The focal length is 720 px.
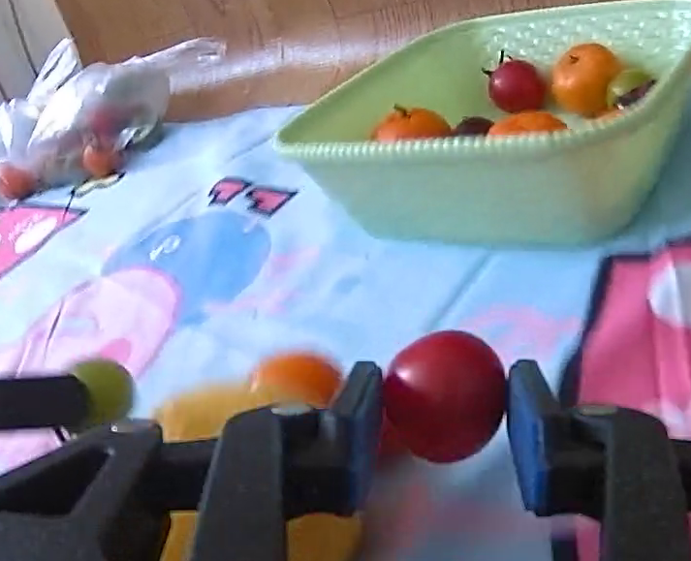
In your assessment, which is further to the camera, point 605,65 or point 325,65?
point 325,65

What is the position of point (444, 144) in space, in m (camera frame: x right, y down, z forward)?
(0.034, -0.047, 0.245)

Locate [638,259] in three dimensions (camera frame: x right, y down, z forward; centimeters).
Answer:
(10.2, -0.6, 23.8)

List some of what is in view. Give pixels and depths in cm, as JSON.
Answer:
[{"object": "light green basket", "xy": [556, 188], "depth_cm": 24.0}, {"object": "red tomato", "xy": [445, 396], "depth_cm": 13.5}, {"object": "orange fruit", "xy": [297, 377], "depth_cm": 19.4}]

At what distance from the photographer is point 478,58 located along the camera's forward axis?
0.399 meters

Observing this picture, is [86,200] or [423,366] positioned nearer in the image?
[423,366]

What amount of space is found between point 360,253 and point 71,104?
0.390 meters

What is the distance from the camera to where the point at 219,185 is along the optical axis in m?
0.454

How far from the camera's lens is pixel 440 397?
135mm

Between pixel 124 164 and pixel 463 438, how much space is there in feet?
1.749

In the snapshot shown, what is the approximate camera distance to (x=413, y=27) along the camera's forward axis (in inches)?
20.01

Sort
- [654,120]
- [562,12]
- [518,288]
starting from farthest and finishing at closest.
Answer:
[562,12] → [518,288] → [654,120]

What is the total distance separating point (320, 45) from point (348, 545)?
474mm

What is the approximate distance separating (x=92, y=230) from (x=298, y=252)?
0.214 metres

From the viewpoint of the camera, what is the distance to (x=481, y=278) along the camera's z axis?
26.8 cm

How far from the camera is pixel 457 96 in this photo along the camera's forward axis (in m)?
0.400

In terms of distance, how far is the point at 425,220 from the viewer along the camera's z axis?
0.293 m

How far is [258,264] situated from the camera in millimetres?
346
